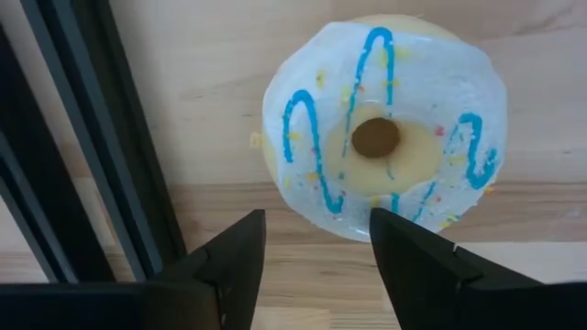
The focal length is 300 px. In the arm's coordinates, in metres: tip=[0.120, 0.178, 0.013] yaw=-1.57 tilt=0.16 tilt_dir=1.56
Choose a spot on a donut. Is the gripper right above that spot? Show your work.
Donut: at (386, 113)
Going straight down, the gripper lands at: (323, 219)
Offset right in the picture ≈ 0.019 m
Offset up in the picture ≈ 0.040 m
Picture right, in the arm's axes = (cos(yaw), sin(yaw)) = (cos(-1.57), sin(-1.57)) = (0.001, -1.000)
Picture up, in the arm's axes = (-sin(yaw), cos(yaw)) = (1.000, 0.001)
Move = offset right × picture right + offset up × picture up = 0.019 × (0.001, -1.000) + 0.040 × (1.000, 0.001) = (0.040, -0.019) m
New position = tip + move = (0.120, 0.178) + (0.040, -0.019) = (0.160, 0.159) m
Length of the move = √(0.040² + (-0.019)²) = 0.044 m
Lined up (within 0.02 m)? 0.044 ≥ 0.02, so no
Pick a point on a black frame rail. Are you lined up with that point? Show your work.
Black frame rail: at (74, 26)
Going straight down, the gripper lands at: (323, 219)
Offset right in the picture ≈ -0.090 m
Offset up in the picture ≈ 0.068 m
Picture right, in the arm's axes = (cos(yaw), sin(yaw)) = (cos(-1.57), sin(-1.57)) = (0.001, -1.000)
Picture up, in the arm's axes = (-sin(yaw), cos(yaw)) = (1.000, 0.001)
Move = offset right × picture right + offset up × picture up = -0.090 × (0.001, -1.000) + 0.068 × (1.000, 0.001) = (0.068, 0.090) m
New position = tip + move = (0.120, 0.178) + (0.068, 0.090) = (0.188, 0.268) m
Length of the move = √(0.068² + 0.090²) = 0.113 m
Lined up (within 0.02 m)? 0.113 ≥ 0.02, so no
